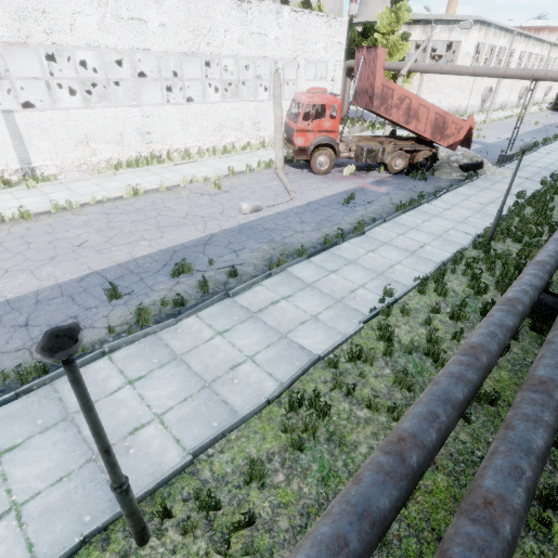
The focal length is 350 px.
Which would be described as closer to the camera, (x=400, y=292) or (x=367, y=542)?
(x=367, y=542)

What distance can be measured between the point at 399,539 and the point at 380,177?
691 inches

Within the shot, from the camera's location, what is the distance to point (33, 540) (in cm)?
434

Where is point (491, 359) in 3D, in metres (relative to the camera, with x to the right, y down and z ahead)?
(3.47, 1.31, 5.49)

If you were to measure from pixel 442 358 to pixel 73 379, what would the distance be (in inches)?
252

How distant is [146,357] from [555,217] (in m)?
17.0

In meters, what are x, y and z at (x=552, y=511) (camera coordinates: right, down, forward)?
(3.83, 3.27, 4.63)

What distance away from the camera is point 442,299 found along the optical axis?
901 centimetres

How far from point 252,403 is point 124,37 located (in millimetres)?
18790

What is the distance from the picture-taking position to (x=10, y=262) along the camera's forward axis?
1003cm

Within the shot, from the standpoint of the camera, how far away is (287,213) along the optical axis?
45.4 feet

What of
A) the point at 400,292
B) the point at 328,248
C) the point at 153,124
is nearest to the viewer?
the point at 400,292

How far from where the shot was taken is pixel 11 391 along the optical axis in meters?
6.26

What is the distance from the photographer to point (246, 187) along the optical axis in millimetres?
16468

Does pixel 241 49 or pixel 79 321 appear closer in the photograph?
pixel 79 321

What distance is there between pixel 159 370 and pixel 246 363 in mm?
1658

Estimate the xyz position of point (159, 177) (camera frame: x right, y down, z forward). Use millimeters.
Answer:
(-5825, -4985, 17428)

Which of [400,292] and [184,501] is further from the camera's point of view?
[400,292]

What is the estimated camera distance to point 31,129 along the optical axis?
16.0m

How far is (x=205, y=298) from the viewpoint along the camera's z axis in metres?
8.79

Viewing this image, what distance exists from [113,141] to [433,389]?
63.6ft

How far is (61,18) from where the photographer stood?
50.0 feet

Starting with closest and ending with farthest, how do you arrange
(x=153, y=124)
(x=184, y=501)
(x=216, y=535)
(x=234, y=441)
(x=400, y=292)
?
(x=216, y=535) → (x=184, y=501) → (x=234, y=441) → (x=400, y=292) → (x=153, y=124)
